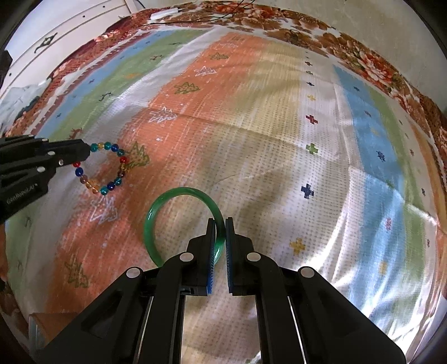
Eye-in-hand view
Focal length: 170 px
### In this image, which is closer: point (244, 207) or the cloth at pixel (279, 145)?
Point (244, 207).

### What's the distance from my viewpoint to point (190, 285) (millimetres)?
63 mm.

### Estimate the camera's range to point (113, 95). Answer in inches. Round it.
9 in.

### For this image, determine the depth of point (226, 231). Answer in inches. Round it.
4 in.

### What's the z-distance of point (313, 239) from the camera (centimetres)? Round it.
14 cm.

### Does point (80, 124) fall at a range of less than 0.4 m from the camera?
Yep.

